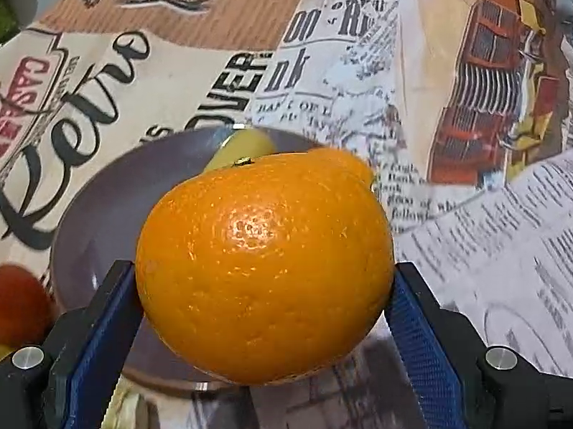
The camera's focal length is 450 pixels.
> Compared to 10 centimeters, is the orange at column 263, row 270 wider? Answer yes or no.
no
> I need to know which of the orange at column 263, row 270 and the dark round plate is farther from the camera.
dark round plate
